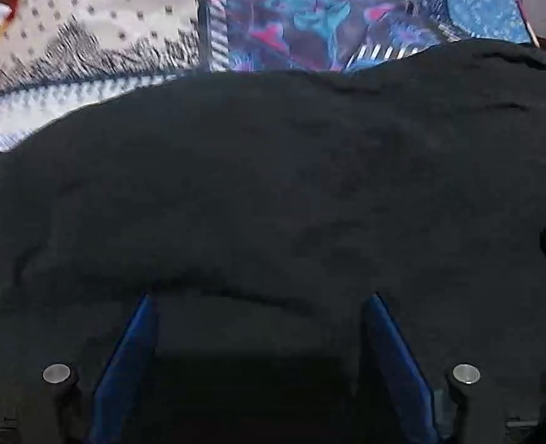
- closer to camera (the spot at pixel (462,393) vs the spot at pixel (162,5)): the spot at pixel (462,393)
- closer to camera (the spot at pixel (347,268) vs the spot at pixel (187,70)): the spot at pixel (347,268)
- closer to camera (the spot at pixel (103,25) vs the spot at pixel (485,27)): the spot at pixel (103,25)
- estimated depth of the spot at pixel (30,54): 26 cm
